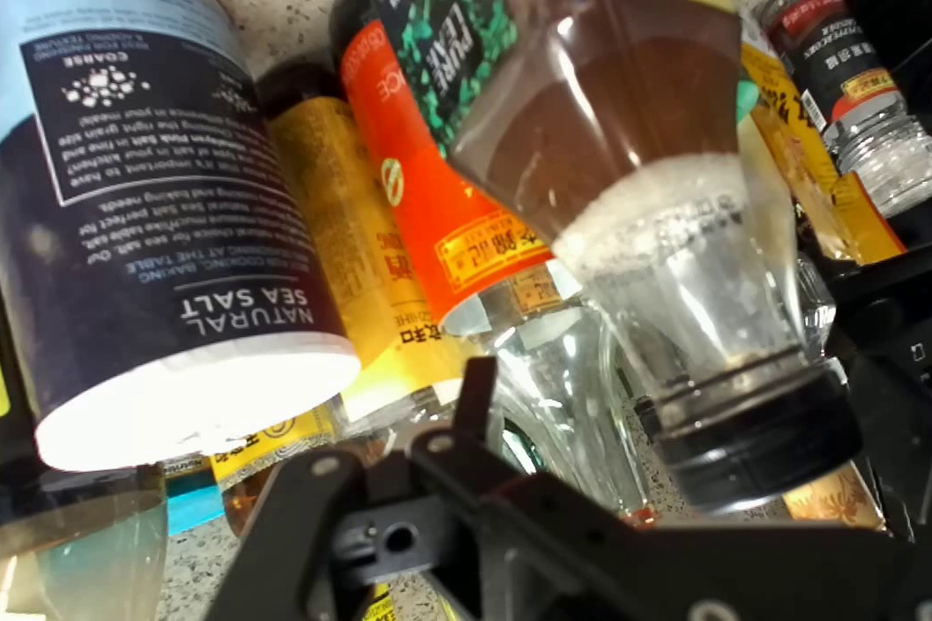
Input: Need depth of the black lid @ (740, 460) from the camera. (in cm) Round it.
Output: Estimated at 12 centimetres.
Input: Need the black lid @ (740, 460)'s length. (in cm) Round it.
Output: It's about 4 centimetres long.
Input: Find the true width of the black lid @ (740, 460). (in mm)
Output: Looks like 17 millimetres.
